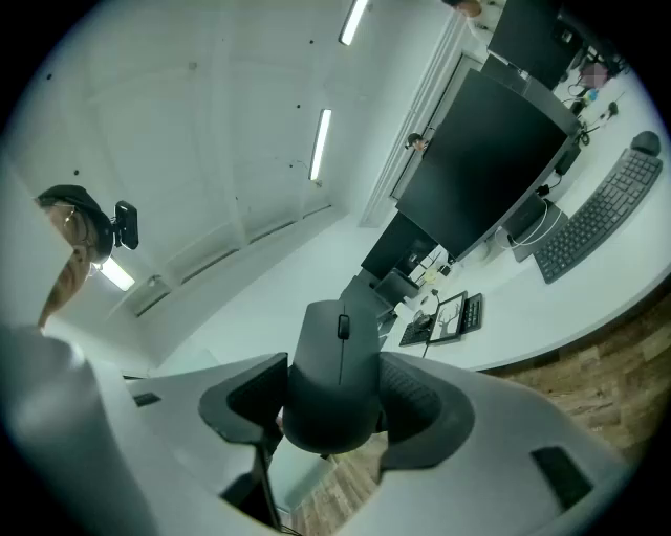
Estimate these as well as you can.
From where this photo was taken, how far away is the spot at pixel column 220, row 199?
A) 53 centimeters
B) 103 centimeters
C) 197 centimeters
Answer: C) 197 centimeters
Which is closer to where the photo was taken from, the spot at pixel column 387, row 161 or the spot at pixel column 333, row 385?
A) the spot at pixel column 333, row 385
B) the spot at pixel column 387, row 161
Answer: A) the spot at pixel column 333, row 385
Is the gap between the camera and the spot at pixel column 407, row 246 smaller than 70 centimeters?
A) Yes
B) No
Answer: B) No
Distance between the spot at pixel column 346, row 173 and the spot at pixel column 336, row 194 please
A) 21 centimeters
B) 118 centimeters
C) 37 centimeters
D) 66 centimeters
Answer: D) 66 centimeters
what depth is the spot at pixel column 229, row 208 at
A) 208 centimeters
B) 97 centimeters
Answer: A) 208 centimeters
